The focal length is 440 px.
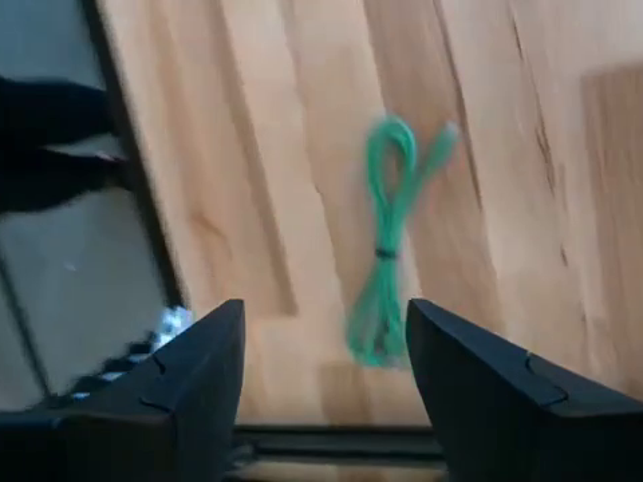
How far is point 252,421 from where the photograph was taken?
0.366 m

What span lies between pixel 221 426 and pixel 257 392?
0.291 meters

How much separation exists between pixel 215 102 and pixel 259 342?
18.5 centimetres

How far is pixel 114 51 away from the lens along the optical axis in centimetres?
31.7

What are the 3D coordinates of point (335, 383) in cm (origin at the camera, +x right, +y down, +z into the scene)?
(1.0, 10.9, 33.2)

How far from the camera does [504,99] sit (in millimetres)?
251

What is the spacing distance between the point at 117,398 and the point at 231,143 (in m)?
0.268

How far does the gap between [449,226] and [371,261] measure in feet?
0.181

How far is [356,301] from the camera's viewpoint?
309 millimetres

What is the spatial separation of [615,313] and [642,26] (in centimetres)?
15.4

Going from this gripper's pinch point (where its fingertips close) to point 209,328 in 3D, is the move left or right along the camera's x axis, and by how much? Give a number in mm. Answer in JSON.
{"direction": "left", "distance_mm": 25}

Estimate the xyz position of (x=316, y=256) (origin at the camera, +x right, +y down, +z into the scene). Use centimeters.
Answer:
(-0.4, 1.1, 31.0)

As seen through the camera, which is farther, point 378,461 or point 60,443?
point 378,461

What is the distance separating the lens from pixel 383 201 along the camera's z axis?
28.0 centimetres

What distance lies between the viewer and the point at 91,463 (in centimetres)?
3.7

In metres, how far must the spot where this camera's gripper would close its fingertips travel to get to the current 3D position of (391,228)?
0.179

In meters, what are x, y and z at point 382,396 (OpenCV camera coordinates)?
(0.044, 0.115, 0.322)

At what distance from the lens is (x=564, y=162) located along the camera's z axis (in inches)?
9.86

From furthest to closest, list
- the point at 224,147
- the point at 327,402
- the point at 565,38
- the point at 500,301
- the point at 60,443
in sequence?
the point at 327,402
the point at 224,147
the point at 500,301
the point at 565,38
the point at 60,443

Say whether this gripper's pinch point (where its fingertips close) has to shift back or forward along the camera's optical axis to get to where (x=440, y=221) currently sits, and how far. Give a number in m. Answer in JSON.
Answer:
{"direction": "forward", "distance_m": 0.169}

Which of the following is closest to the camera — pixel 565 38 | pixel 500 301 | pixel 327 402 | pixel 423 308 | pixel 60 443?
pixel 60 443

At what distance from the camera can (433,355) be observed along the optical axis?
0.300ft

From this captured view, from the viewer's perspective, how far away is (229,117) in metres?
0.303

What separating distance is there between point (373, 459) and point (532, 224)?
198 millimetres

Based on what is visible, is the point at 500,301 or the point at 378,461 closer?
the point at 500,301

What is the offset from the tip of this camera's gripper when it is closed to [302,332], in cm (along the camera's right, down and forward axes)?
(-1.8, 5.1, 21.9)
